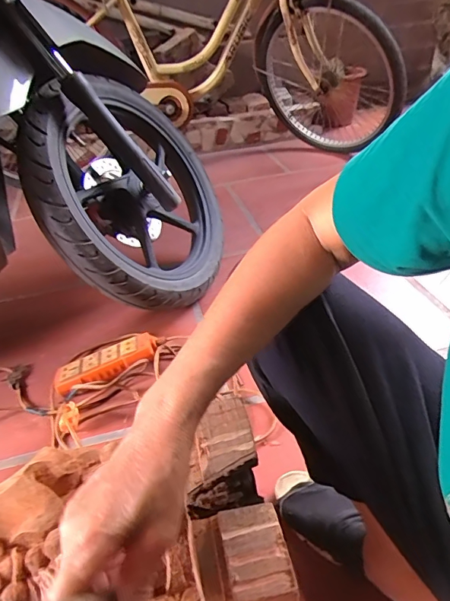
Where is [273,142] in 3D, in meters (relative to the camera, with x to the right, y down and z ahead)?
(0.217, -0.708, 1.950)

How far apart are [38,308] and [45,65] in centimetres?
51.4

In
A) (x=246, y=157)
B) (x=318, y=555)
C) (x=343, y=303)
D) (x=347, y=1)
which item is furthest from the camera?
(x=246, y=157)

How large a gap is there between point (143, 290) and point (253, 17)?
1202mm

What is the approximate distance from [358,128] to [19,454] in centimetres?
187.8

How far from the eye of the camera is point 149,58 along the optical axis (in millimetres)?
1414

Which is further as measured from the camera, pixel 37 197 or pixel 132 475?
pixel 37 197

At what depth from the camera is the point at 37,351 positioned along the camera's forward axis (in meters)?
0.932

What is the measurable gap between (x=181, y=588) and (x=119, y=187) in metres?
0.761

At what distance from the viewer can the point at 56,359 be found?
899mm

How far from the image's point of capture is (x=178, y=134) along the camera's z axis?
1.109 metres

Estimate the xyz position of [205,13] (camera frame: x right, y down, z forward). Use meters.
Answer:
(-0.091, -1.352, 2.046)

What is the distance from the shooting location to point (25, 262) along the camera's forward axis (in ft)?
4.014

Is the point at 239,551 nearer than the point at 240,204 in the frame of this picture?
Yes

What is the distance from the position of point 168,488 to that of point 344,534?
36.5cm

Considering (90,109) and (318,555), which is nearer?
(318,555)

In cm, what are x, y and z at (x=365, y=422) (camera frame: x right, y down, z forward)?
(12.6, 10.9, 38.9)

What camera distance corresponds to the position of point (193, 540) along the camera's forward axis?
0.323m

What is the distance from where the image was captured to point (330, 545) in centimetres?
54.6

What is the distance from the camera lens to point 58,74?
832 mm

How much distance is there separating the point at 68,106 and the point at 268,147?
1243 mm

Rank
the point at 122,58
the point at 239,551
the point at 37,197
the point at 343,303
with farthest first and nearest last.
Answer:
the point at 122,58 → the point at 37,197 → the point at 343,303 → the point at 239,551

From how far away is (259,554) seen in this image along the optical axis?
303 mm
